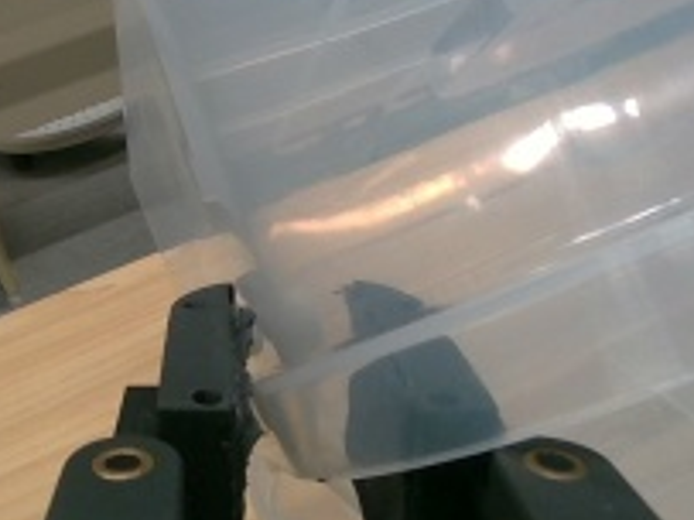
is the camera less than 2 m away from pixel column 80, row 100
Yes

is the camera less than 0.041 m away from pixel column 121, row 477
No

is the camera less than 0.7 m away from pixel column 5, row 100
No

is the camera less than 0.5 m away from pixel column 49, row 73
No

